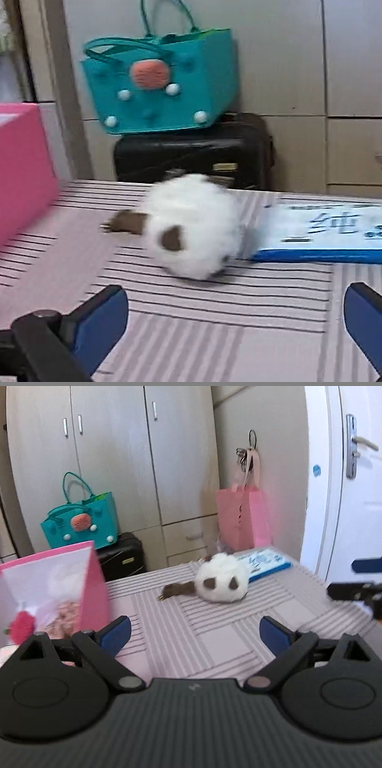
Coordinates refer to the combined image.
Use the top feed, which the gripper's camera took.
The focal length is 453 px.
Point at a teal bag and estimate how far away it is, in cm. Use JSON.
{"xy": [158, 84], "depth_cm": 95.9}
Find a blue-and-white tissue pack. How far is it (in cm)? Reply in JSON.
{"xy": [332, 236], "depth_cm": 35.7}
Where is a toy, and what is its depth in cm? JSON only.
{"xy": [193, 230], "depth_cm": 31.5}
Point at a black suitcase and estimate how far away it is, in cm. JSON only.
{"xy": [191, 147], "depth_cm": 99.5}
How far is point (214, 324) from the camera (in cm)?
29.8
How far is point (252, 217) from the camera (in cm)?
42.3
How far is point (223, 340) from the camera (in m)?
0.28
